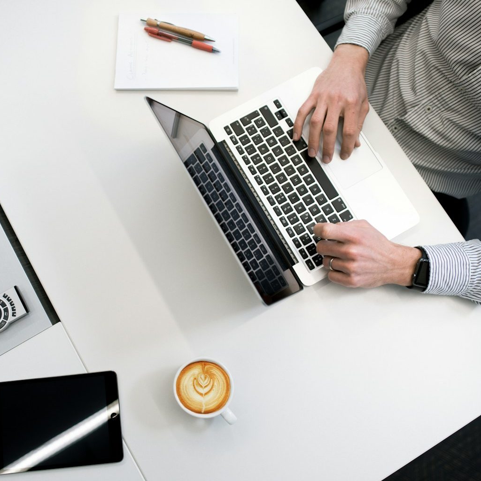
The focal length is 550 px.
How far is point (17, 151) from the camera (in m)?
0.98
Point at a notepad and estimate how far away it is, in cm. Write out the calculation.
Location: (176, 56)
Endpoints: (118, 57), (236, 52)
Apparent span = √((236 − 118)² + (57 − 52)²) = 118 px
Real span ≈ 21.7 cm
Depth = focal length × real span / apparent span = 550 × 21.7 / 118 = 101.1 cm
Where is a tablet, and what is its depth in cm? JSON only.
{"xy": [54, 422], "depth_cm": 88.7}
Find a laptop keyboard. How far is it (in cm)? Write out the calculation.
Location: (287, 179)
Endpoints: (251, 112), (321, 265)
Apparent span = √((321 − 251)² + (265 − 112)²) = 168 px
Real span ≈ 27.5 cm
Depth = focal length × real span / apparent span = 550 × 27.5 / 168 = 90.0 cm
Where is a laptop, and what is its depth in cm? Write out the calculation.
Location: (281, 185)
Endpoints: (146, 99), (392, 236)
Apparent span = √((392 − 146)² + (236 − 99)²) = 282 px
Real span ≈ 46.1 cm
Depth = focal length × real span / apparent span = 550 × 46.1 / 282 = 89.9 cm
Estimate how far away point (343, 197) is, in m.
0.91
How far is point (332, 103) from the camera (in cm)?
92.7
